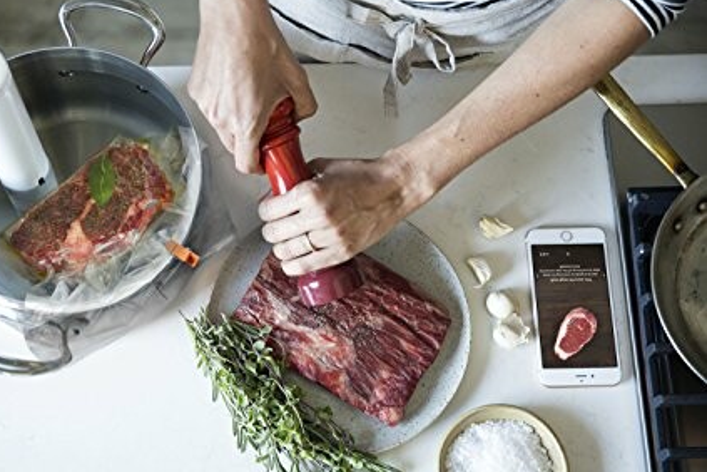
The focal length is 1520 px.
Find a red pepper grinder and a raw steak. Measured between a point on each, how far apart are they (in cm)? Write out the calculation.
Red pepper grinder: at (286, 179), depth: about 128.5 cm
Raw steak: at (351, 335), depth: about 136.0 cm
Gap in the image plane: about 14.7 cm
Depth gap = 136.0 - 128.5 = 7.5 cm
Distance = sqrt(gap in the image plane^2 + depth gap^2) = sqrt(14.7^2 + 7.5^2) = 16.5 cm
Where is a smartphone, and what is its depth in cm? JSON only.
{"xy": [572, 307], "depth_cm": 138.4}
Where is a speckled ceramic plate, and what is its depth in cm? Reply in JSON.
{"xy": [418, 273], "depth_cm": 139.0}
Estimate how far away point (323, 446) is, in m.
1.32
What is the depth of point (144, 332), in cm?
137.7
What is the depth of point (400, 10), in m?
1.36
